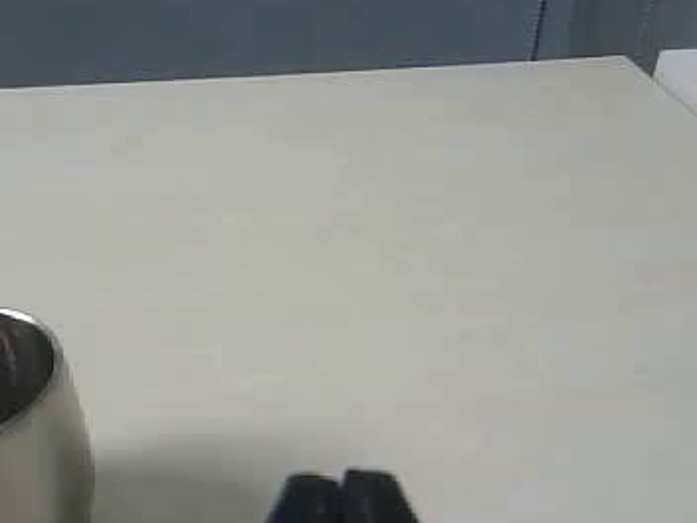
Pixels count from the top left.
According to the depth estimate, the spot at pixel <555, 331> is 17.6in from the camera.
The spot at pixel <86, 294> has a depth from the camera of 18.1in.
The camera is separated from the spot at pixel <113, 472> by 14.4in.
